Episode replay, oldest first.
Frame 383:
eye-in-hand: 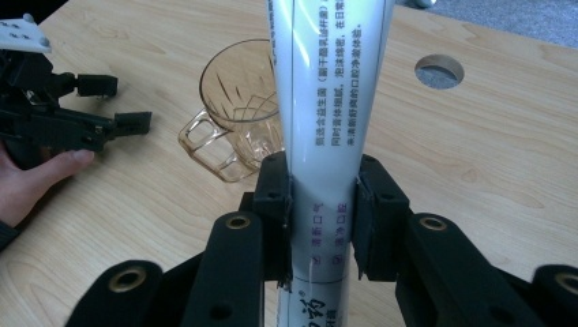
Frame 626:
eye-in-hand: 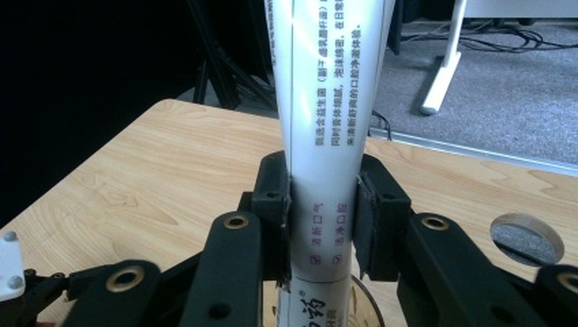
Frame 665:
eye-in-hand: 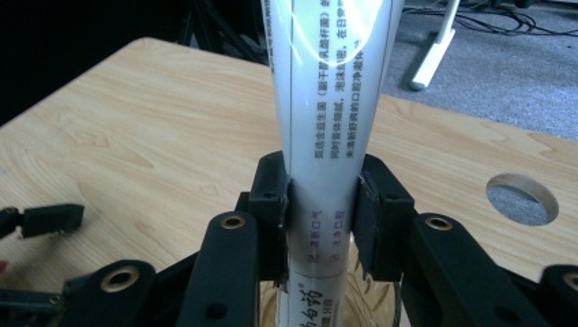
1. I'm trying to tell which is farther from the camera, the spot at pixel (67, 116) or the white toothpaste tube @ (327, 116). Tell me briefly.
The spot at pixel (67, 116) lies farther out.
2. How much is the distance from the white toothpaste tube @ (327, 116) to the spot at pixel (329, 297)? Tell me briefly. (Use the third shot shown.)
Roughly 6.0 centimeters in a straight line.
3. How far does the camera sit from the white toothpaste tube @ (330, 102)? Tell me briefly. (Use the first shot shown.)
Roughly 7.7 centimeters from the viewpoint.
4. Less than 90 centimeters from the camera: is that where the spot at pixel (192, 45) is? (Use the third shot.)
No
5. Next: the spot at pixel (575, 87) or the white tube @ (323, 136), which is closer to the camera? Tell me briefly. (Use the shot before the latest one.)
The white tube @ (323, 136) is the nearer one.
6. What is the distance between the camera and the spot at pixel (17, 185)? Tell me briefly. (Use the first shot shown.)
I'd estimate 26.8 centimeters.
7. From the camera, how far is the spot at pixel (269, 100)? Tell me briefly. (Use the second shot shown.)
Looks like 146.0 centimeters.
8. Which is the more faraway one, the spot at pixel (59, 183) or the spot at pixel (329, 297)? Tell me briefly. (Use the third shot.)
It would be the spot at pixel (59, 183).
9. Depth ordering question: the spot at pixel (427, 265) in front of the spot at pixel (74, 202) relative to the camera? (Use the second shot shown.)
Yes
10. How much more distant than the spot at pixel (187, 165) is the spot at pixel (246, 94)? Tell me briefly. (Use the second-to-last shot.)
116.8 centimeters behind.
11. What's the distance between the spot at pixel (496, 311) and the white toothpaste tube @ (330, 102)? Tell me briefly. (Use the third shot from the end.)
Approximately 5.4 centimeters.
